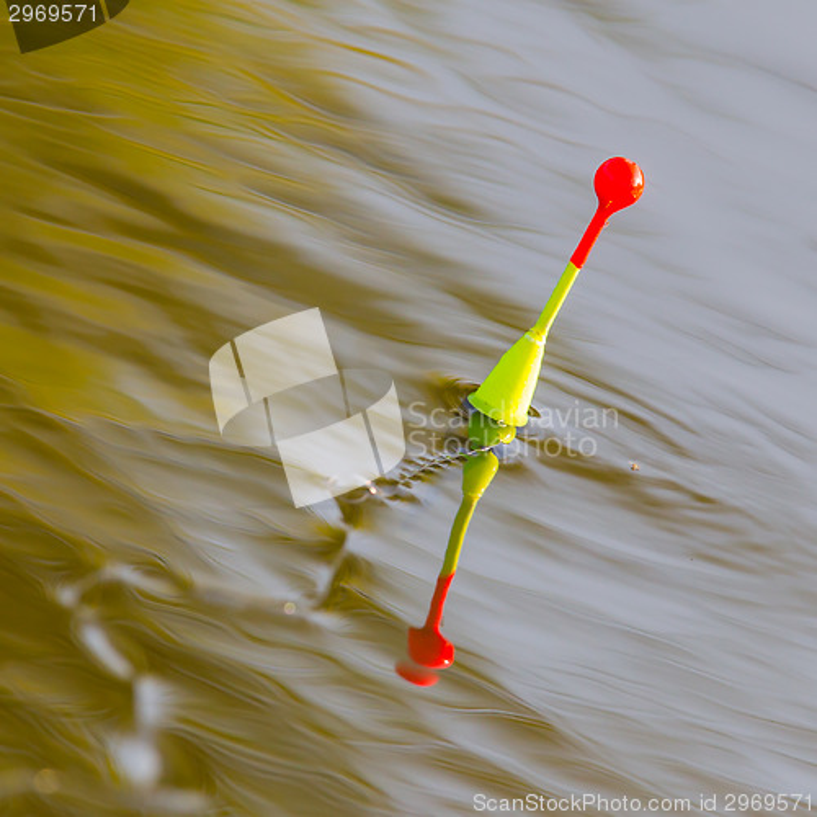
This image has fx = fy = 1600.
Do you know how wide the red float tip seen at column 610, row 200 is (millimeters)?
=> 8 millimeters
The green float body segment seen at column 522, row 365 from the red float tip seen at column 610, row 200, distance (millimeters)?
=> 41 millimeters
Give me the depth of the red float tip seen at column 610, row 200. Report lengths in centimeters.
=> 32.8 centimeters
